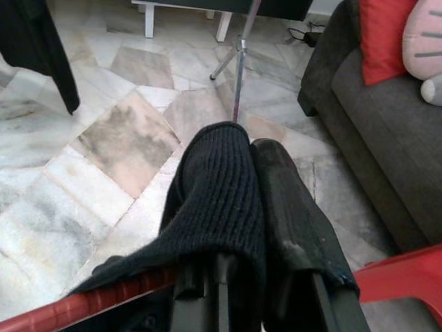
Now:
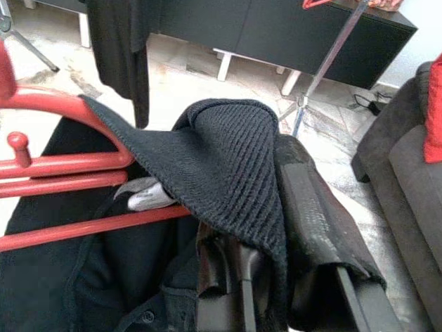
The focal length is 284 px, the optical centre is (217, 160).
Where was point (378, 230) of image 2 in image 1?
[332, 158]
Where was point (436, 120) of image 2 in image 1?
[370, 41]
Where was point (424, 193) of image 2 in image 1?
[368, 115]
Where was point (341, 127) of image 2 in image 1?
[282, 65]
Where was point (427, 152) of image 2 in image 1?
[366, 75]
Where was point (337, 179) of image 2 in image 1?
[288, 118]
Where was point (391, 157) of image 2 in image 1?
[334, 86]
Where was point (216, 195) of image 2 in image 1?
on the gripper
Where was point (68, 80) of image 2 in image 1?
out of view
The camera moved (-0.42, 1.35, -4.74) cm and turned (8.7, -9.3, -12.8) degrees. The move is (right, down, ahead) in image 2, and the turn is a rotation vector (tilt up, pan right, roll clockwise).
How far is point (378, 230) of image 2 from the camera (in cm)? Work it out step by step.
In image 1: (332, 158)
Lens distortion: small
With the camera's turn undone = (332, 158) rotated by (-8.7, 9.3, 12.8) degrees = (385, 237)
Parallax in x = 385 - 378 = 7 px, too small to triangulate
Depth ≈ 114.1 cm
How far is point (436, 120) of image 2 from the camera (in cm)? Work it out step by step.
In image 1: (370, 41)
Lens distortion: small
With the camera's turn undone = (370, 41) rotated by (-8.7, 9.3, 12.8) degrees = (447, 122)
Parallax in x = 447 - 436 = 11 px
Pixels from centre = 447 - 217 = 230 px
Depth = (focal length · move right - pixels from centre · move ahead) / parallax = (284 · (-0.42) - 230 · (-4.74)) / 11 = (-119.28 - (-1090.2)) / 11 = 970.92 / 11 = 88.3 cm
